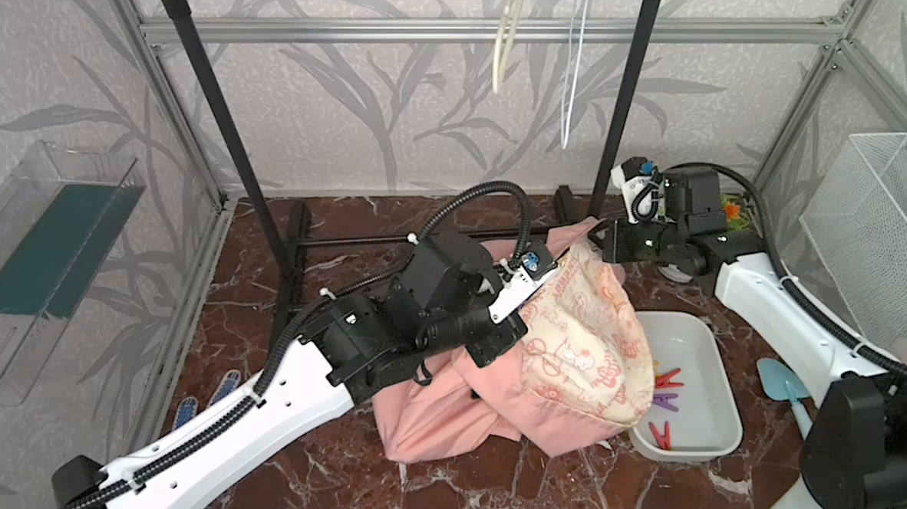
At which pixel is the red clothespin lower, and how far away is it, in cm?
(661, 439), 87.9 cm
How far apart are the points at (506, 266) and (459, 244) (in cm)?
5.6
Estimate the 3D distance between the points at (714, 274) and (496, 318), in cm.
25.1
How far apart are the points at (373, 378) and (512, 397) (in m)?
0.28
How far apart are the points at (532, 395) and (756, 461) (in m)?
0.43
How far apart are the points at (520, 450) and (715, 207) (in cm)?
46.9
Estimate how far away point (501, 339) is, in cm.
59.2
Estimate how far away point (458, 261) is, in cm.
49.0
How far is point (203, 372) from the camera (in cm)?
97.1
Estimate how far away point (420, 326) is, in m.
0.50
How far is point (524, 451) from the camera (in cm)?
88.1
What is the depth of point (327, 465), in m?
0.87
